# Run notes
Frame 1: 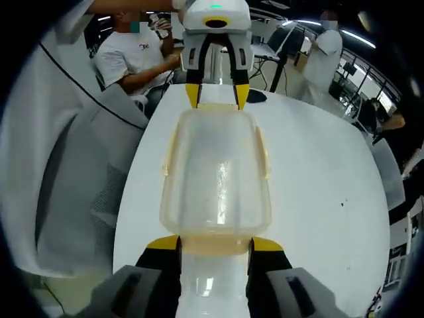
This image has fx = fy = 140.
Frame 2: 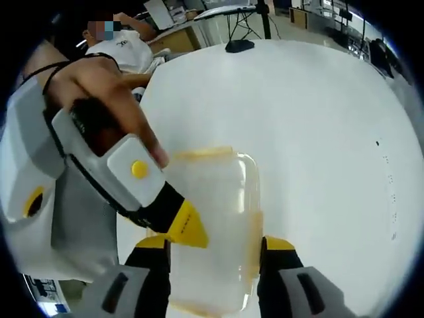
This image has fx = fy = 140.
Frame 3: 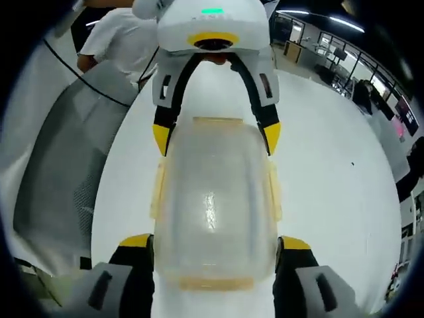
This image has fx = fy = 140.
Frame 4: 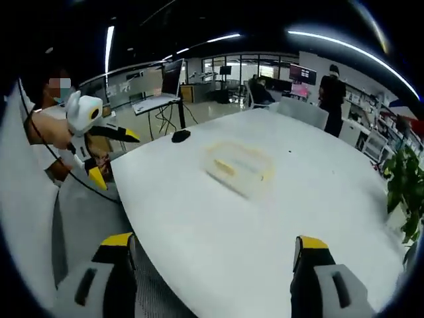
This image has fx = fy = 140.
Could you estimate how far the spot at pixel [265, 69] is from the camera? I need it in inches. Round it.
Depth: 142 in.

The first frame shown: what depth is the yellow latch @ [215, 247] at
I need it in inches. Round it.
4 in.

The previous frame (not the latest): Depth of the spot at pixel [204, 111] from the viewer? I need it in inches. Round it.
Roughly 11 in from the viewpoint.

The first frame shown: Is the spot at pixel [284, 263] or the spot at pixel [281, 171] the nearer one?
That's the spot at pixel [284, 263].

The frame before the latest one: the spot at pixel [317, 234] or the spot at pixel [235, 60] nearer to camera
Pretty sure it's the spot at pixel [235, 60].

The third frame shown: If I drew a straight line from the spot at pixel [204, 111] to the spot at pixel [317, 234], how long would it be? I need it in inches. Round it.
About 13 in, straight-line.

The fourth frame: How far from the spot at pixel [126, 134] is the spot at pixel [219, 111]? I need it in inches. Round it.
The distance is about 142 in.

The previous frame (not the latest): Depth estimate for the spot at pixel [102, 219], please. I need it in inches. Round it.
Looks like 7 in.

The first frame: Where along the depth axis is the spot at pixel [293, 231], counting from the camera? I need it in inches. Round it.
10 in.

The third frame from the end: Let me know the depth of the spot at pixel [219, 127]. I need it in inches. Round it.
Maybe 9 in.

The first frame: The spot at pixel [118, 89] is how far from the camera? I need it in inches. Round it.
Roughly 11 in.

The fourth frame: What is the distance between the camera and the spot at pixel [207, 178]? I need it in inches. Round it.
About 16 in.

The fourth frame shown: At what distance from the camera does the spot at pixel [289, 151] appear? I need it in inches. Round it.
That's 20 in.

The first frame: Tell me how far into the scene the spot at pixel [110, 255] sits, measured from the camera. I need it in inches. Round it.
I'd estimate 8 in.

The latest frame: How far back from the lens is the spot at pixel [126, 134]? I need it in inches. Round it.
Roughly 11 in.

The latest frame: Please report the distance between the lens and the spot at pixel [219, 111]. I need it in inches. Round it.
140 in or so.

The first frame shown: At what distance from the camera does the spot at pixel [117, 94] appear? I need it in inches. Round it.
It's roughly 11 in from the lens.

